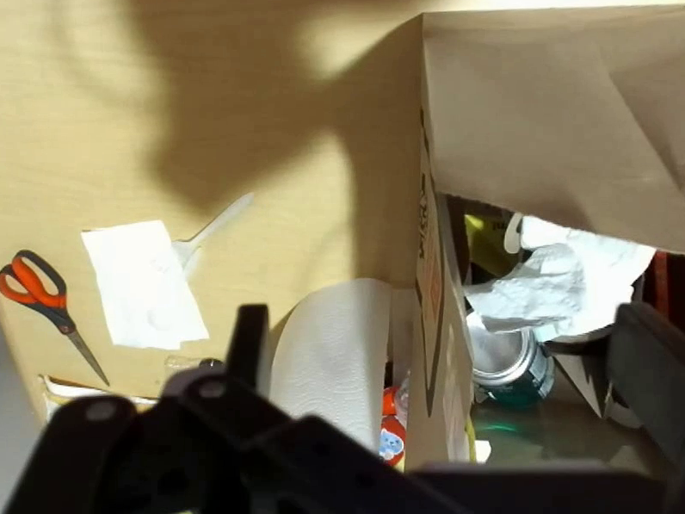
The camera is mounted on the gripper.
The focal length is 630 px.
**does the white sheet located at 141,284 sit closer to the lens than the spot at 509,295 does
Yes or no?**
No.

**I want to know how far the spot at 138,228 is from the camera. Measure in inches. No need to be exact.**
27 inches from the camera.

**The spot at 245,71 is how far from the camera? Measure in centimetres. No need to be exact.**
I'd estimate 59 centimetres.

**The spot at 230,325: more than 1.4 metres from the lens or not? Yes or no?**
No.

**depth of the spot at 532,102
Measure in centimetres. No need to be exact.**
33 centimetres or so.

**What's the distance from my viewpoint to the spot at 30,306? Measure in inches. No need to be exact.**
It's roughly 30 inches from the lens.

